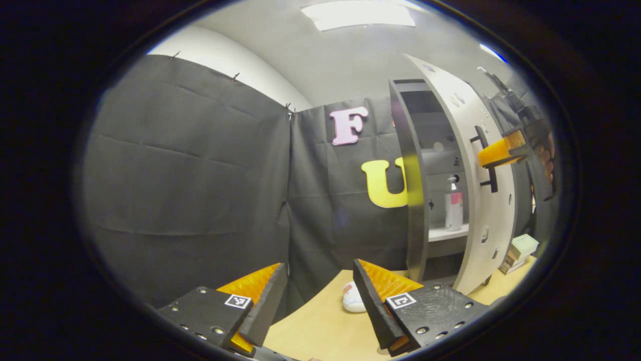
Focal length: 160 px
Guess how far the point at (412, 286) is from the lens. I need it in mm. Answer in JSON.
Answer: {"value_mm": 78}
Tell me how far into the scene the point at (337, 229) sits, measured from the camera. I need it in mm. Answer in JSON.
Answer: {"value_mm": 1045}
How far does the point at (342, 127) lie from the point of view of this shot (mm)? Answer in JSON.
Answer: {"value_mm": 1216}
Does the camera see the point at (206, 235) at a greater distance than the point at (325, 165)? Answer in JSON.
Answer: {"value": false}
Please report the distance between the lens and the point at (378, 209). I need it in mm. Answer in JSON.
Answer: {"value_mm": 960}
